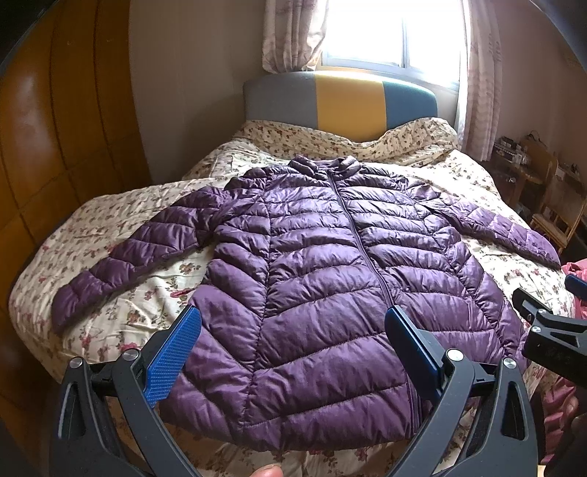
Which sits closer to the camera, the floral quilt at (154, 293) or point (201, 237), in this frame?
floral quilt at (154, 293)
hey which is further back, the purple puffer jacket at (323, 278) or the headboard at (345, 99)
headboard
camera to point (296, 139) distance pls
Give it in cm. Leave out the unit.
104.2
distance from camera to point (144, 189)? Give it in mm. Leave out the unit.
602
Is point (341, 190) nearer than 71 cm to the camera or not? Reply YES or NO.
YES
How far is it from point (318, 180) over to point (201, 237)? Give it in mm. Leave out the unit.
296
